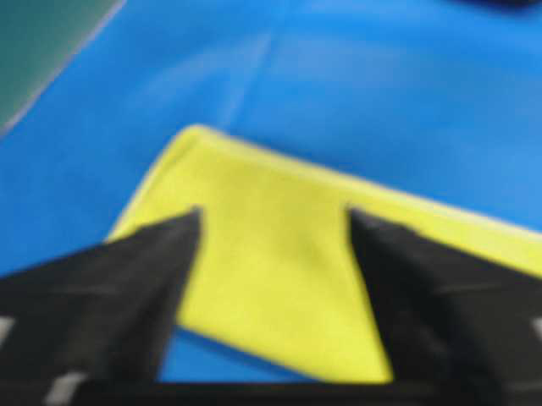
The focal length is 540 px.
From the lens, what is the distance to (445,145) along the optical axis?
42.6 centimetres

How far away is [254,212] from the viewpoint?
37.6 cm

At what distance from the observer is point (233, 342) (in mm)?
318

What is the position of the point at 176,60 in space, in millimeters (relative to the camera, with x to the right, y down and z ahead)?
(-76, -125, 484)

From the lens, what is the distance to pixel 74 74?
46.7cm

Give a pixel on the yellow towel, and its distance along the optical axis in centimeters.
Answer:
(271, 271), 34.6 centimeters

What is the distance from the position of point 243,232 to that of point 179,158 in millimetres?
84

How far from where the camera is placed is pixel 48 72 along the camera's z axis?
465 mm

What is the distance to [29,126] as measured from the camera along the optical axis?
1.393 feet

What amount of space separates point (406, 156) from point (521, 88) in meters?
0.144

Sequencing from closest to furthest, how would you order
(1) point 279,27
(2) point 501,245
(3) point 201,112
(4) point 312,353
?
(4) point 312,353
(2) point 501,245
(3) point 201,112
(1) point 279,27

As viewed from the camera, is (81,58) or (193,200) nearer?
(193,200)

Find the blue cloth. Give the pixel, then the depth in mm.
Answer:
(381, 101), 457 mm

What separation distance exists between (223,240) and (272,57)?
206mm

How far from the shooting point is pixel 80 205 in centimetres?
37.7

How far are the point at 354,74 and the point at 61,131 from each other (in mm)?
253

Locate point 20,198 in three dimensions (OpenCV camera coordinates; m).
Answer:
(-0.170, -0.001, 0.379)

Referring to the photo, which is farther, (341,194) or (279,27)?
(279,27)

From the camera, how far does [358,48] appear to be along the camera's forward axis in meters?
0.502
